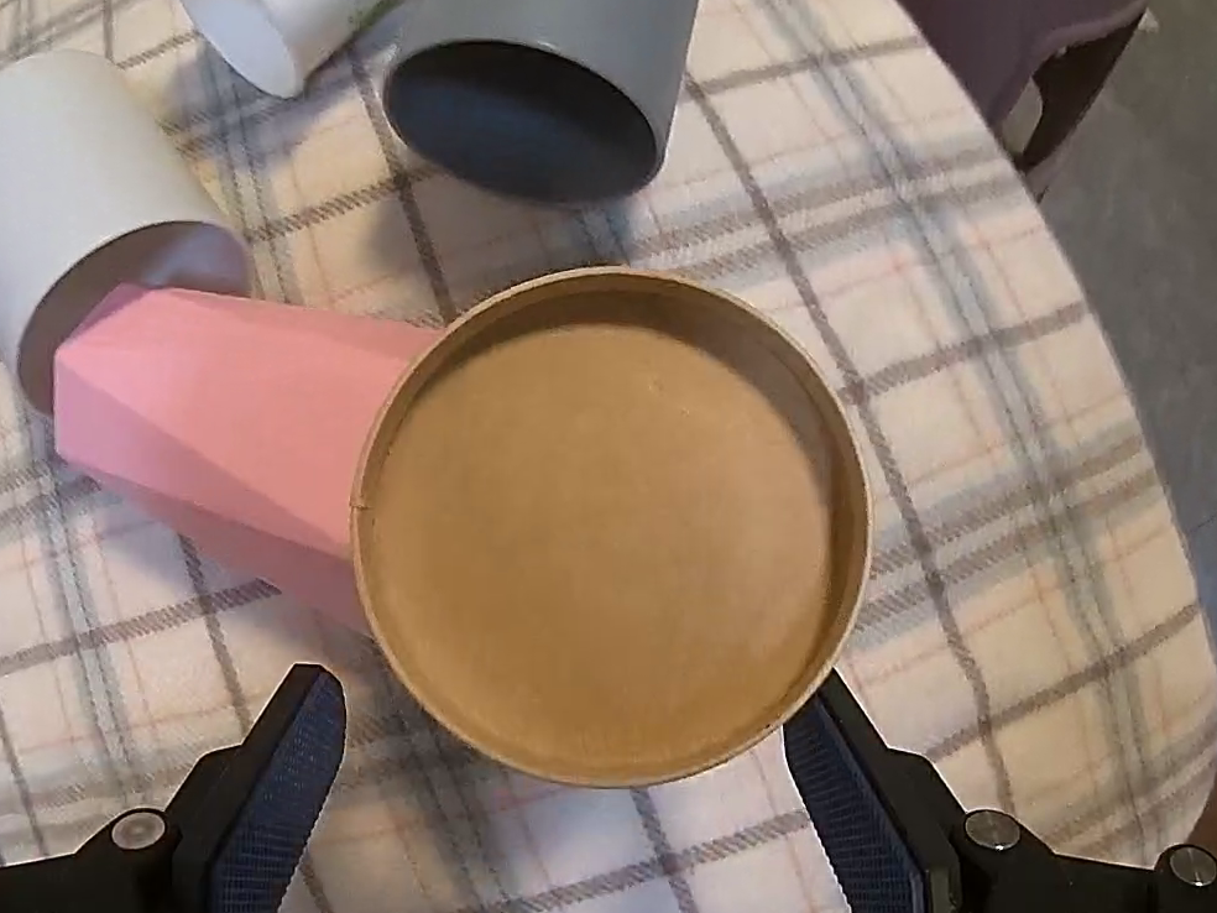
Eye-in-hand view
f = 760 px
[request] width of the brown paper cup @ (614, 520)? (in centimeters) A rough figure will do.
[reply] Around 8 cm across.
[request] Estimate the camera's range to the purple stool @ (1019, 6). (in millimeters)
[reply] Roughly 324 mm from the viewpoint.
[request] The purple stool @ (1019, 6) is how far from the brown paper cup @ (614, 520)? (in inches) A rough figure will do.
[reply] 17 in or so.
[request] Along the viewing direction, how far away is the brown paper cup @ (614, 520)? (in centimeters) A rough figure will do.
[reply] It's about 11 cm away.
